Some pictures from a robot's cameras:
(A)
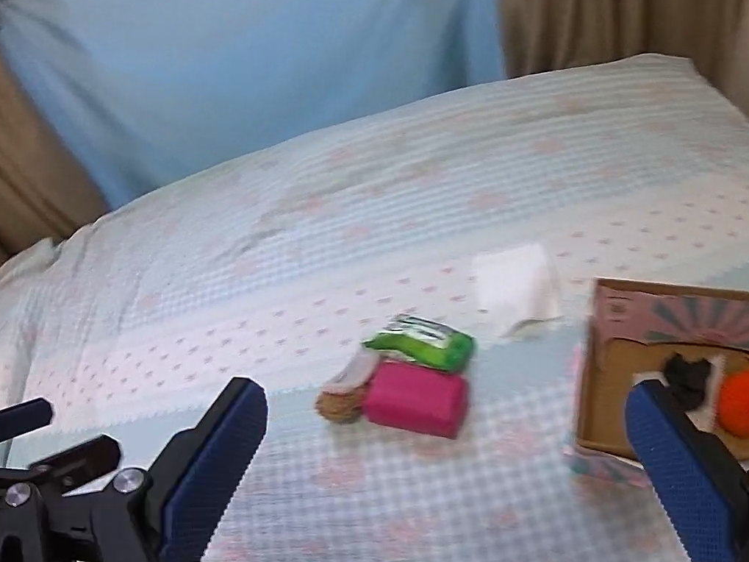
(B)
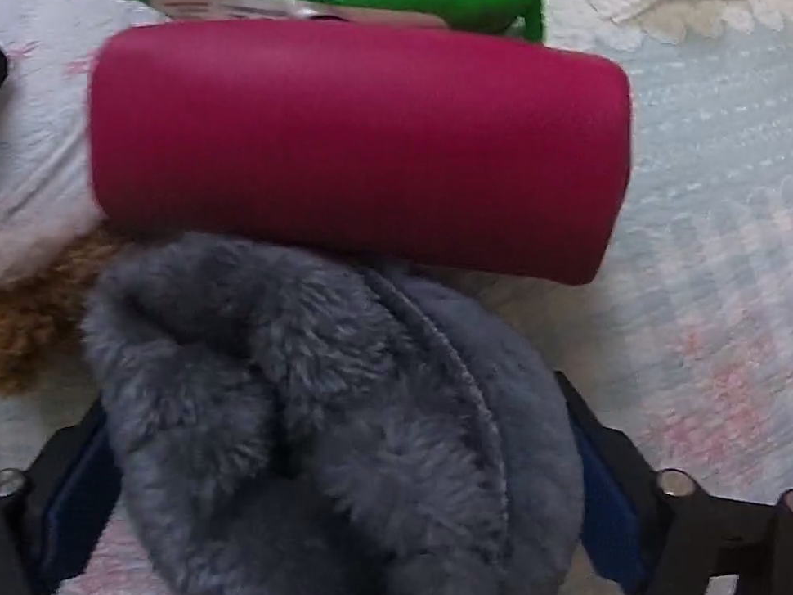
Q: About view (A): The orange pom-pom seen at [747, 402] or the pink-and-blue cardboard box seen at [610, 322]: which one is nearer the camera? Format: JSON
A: {"estimate": "orange pom-pom"}
